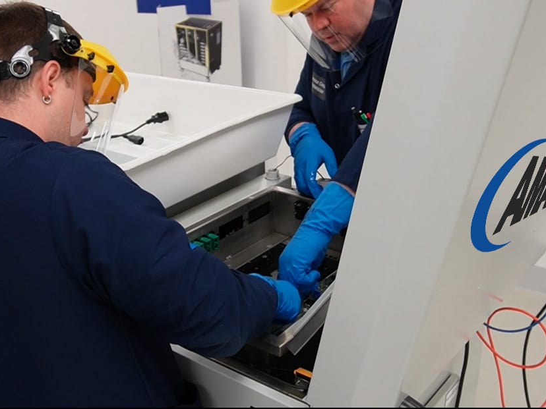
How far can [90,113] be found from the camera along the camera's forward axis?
118 centimetres

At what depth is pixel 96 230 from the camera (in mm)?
661

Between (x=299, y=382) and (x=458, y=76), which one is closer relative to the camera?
(x=458, y=76)

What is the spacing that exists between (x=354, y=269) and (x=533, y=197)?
1.25 ft

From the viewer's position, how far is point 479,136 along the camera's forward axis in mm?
586

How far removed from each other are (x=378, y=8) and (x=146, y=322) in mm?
988

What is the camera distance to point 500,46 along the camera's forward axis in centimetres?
57

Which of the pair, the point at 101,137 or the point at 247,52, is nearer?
the point at 101,137

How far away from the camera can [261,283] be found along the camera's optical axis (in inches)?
36.2

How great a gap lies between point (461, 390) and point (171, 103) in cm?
124

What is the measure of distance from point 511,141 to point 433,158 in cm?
13

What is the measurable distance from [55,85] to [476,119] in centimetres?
68

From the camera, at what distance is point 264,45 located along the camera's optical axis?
2804mm

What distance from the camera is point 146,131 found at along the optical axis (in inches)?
67.6

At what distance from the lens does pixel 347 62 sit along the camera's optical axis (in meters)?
1.50

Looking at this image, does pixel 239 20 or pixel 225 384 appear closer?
pixel 225 384

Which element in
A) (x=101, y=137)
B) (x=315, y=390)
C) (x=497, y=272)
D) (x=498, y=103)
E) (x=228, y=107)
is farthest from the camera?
(x=228, y=107)

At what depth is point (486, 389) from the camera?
0.66 m

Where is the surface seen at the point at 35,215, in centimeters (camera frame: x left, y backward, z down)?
(30, -66, 1)

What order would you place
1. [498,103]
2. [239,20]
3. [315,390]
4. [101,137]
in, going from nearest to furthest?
[498,103], [315,390], [101,137], [239,20]

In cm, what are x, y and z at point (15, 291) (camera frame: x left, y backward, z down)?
(30, -61, 10)

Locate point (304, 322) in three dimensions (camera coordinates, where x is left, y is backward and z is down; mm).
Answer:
(-55, -929, 205)

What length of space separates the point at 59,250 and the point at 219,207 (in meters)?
0.73
